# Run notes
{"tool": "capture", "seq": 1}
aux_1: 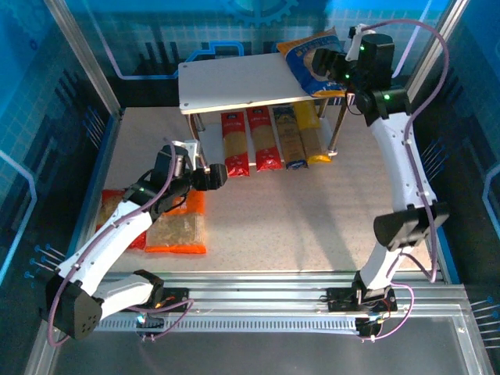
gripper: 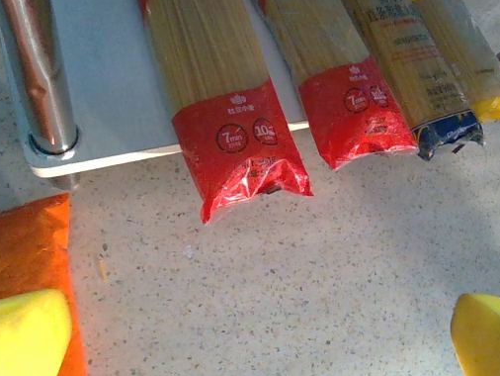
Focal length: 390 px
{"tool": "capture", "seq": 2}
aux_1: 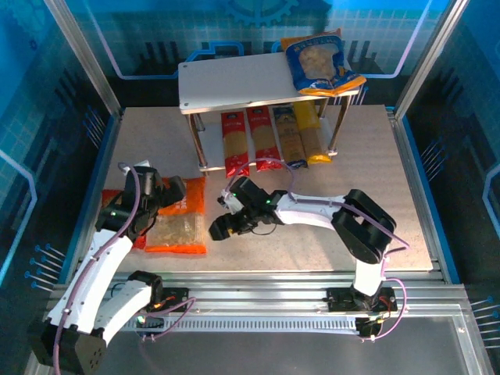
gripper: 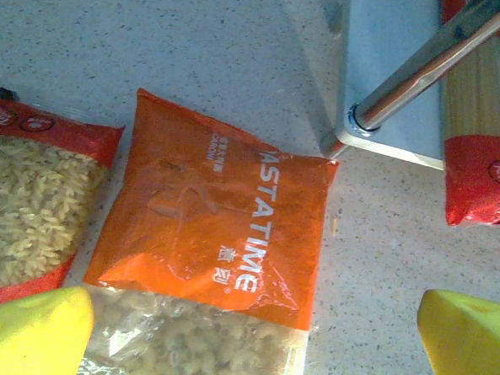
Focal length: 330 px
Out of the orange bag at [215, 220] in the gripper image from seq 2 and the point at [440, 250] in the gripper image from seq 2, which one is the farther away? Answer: The point at [440, 250] in the gripper image from seq 2 is further away.
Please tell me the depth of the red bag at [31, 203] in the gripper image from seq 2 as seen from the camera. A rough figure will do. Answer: The camera is 0.21m from the red bag at [31, 203] in the gripper image from seq 2.
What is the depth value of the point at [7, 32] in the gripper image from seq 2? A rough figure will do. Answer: Estimated at 0.29m.
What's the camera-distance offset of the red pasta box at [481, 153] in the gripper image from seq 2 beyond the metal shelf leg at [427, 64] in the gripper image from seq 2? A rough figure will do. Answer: The gap is 0.06m.
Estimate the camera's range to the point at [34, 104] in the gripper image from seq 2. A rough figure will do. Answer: 0.27m, roughly.
